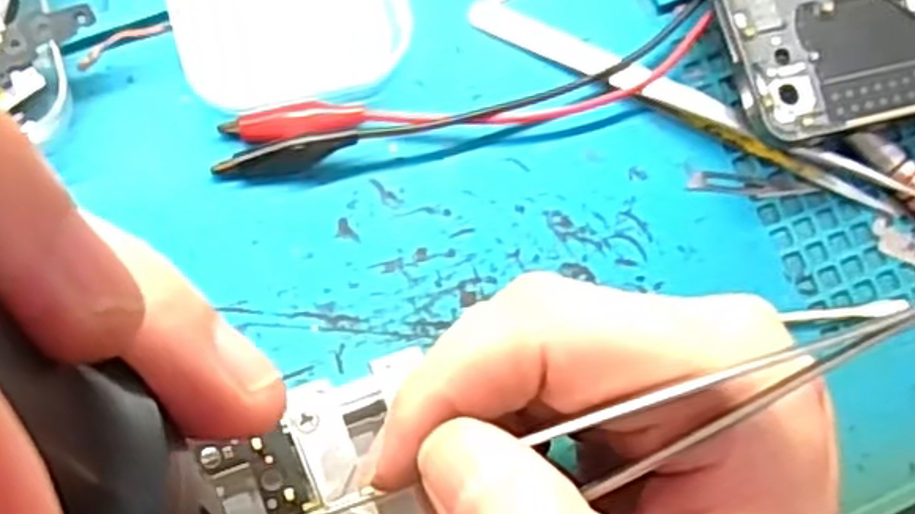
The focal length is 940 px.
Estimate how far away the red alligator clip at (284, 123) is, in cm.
25.7
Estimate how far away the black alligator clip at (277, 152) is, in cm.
25.6
